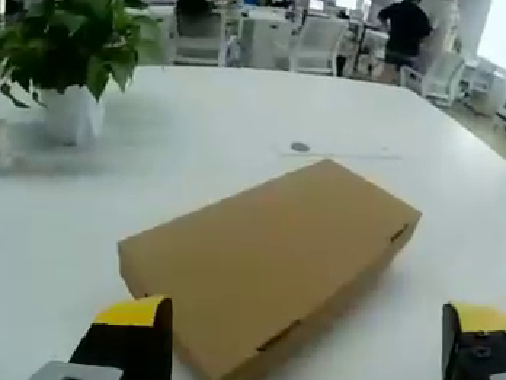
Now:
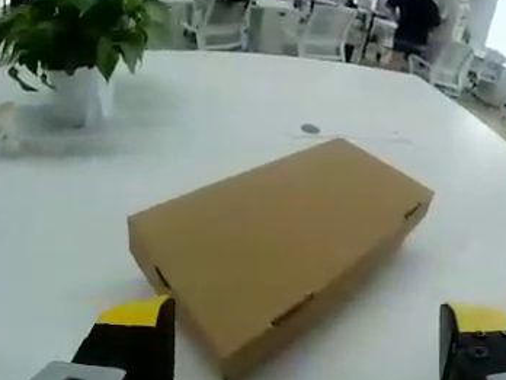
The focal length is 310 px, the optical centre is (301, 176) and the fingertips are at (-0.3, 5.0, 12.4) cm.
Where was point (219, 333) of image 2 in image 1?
[208, 357]
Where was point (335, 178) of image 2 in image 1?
[322, 201]
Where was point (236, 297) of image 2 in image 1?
[224, 322]
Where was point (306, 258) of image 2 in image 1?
[292, 284]
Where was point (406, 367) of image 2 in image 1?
out of view
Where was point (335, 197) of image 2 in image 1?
[321, 221]
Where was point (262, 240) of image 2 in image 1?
[249, 266]
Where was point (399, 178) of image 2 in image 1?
[386, 199]
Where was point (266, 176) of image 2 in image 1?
[255, 200]
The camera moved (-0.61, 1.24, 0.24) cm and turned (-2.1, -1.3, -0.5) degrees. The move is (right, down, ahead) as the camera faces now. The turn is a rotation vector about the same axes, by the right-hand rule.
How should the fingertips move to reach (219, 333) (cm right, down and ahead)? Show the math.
In image 1: (208, 357)
Lens distortion: too large to triangulate
Depth ≈ 17.4 cm
Right of the camera ≈ -5.2 cm
Down from the camera ≈ 10.0 cm
From the fingertips = (right, down, depth) - fingertips = (-5.2, 10.0, 17.4) - (-0.3, 5.0, 12.4) = (-4.9, 5.0, 5.0) cm
Between the fingers? no
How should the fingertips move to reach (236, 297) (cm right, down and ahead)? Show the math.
In image 1: (224, 322)
Lens distortion: too large to triangulate
Depth ≈ 19.9 cm
Right of the camera ≈ -4.5 cm
Down from the camera ≈ 8.4 cm
From the fingertips = (right, down, depth) - fingertips = (-4.5, 8.4, 19.9) - (-0.3, 5.0, 12.4) = (-4.2, 3.4, 7.5) cm
Between the fingers? no
